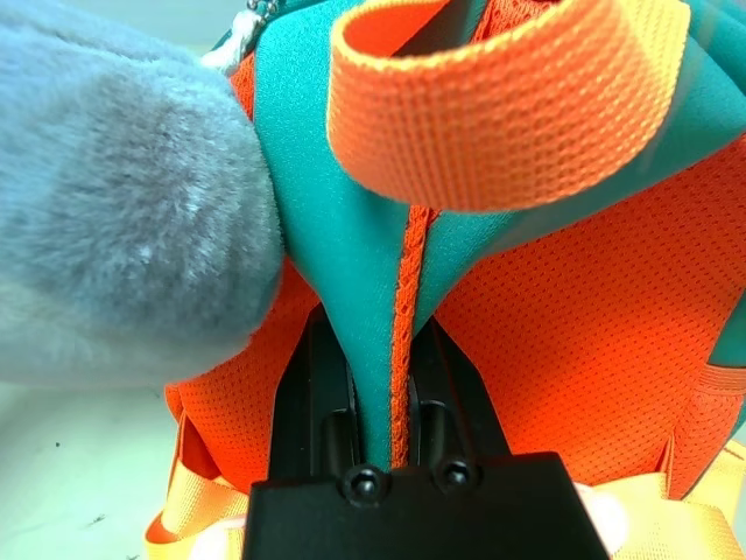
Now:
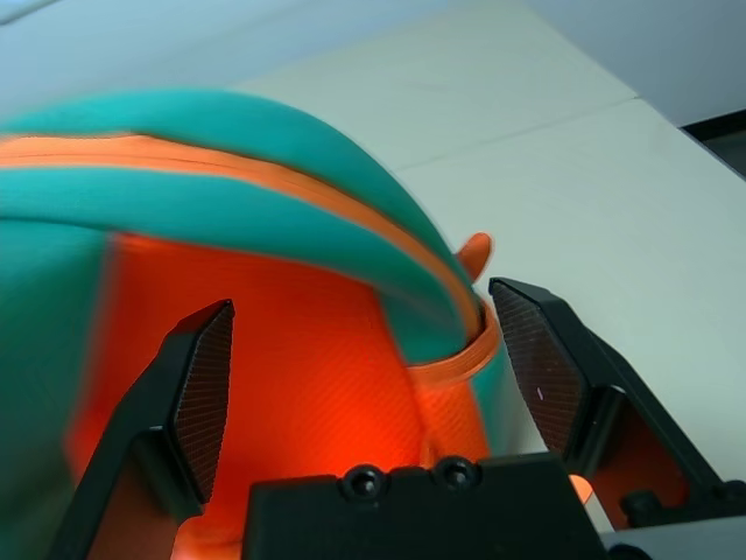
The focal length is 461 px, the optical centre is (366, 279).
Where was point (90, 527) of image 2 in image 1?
on the gripper
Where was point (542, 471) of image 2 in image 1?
on the gripper
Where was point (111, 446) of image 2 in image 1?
on the gripper
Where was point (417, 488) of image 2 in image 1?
on the gripper
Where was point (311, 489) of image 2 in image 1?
on the gripper
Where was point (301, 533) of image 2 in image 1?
on the gripper
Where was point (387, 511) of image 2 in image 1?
on the gripper
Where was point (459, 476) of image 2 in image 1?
on the gripper
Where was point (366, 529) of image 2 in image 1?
on the gripper
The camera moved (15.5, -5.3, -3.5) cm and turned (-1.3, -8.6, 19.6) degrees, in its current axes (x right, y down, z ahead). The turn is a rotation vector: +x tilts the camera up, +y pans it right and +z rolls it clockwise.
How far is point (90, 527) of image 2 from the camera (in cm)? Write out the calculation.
Match in image 1: it moves with the camera, so can't triangulate
Depth ≈ 6.5 cm
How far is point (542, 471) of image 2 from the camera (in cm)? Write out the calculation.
Match in image 1: it moves with the camera, so can't triangulate
Depth ≈ 6.5 cm
